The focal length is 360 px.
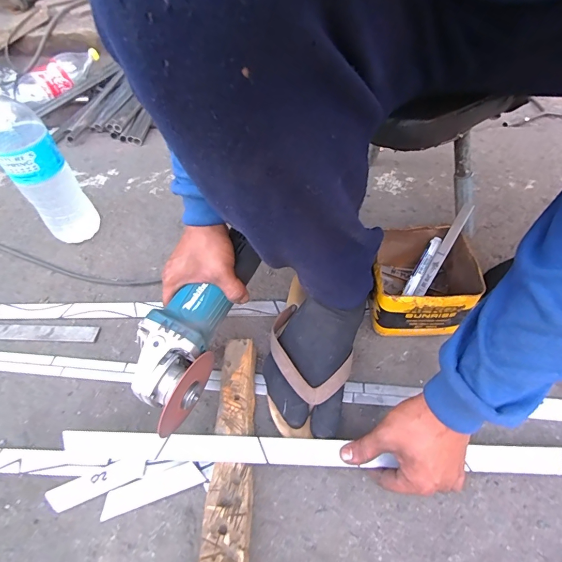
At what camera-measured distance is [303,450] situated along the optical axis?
379 mm

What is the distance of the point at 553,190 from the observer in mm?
637

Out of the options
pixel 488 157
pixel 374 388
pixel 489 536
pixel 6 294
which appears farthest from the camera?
pixel 488 157

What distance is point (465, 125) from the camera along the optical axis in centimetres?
44.7

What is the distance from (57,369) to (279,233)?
0.402 m

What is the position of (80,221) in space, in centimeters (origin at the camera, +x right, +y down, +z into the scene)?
(-32.9, -9.7, 59.7)

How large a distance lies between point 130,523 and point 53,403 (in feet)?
0.591

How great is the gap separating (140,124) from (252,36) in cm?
84.7

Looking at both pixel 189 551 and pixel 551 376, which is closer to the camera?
pixel 551 376

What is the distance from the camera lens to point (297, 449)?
37.9cm

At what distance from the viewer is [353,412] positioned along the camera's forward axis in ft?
1.397

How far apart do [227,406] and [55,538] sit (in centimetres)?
20.7

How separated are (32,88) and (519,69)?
118.9 centimetres

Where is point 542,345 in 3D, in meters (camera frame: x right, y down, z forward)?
(0.185, 0.046, 0.258)

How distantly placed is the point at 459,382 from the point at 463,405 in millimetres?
18

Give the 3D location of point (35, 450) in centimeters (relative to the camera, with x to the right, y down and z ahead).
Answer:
(-27.5, 19.0, 40.8)

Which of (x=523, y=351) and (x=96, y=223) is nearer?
(x=523, y=351)

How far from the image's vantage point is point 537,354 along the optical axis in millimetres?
261

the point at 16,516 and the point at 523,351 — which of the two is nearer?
the point at 523,351

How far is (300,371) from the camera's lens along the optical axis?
41.5 cm

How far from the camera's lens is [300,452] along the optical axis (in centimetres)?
37.7

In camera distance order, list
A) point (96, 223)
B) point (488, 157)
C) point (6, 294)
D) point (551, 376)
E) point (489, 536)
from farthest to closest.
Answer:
point (488, 157)
point (96, 223)
point (6, 294)
point (489, 536)
point (551, 376)

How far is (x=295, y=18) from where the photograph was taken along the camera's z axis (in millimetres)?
127
